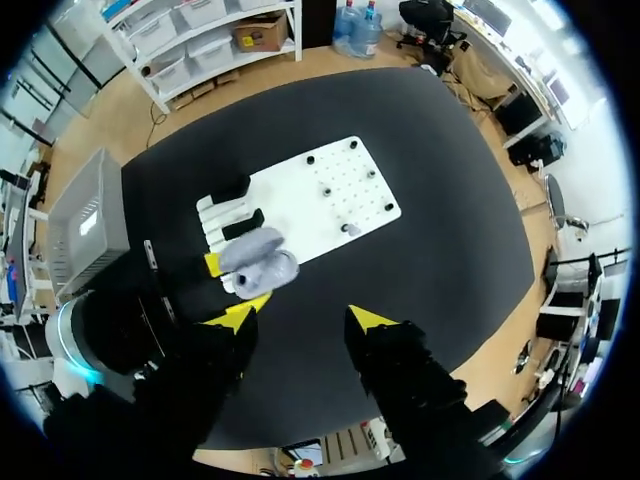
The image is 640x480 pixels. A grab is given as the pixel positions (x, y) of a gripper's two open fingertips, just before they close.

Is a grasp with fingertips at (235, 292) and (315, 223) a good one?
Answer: No

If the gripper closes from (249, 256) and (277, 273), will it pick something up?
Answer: No

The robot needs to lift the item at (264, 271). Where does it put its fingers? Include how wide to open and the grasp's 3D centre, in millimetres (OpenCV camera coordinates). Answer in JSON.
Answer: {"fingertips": [[225, 242], [303, 287]], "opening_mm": 75, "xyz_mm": [-36, 26, 167]}

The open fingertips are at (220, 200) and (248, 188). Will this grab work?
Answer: No

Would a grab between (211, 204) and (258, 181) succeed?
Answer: Yes

